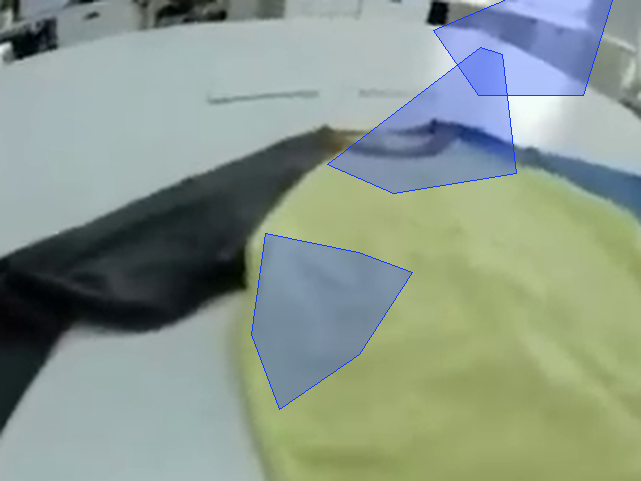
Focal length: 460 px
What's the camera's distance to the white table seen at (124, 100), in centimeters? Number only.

54.7

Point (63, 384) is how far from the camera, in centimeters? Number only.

20.3

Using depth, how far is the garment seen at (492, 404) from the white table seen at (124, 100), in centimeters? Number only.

55.7

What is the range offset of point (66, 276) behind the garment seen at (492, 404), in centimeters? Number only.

5.4

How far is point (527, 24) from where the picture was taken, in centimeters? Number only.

257.5

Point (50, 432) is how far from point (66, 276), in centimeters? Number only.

9.9

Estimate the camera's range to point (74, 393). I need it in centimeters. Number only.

19.9

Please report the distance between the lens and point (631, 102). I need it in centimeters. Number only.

278.1

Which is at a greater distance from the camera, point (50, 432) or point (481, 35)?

point (481, 35)

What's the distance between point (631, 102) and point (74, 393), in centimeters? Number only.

369.5

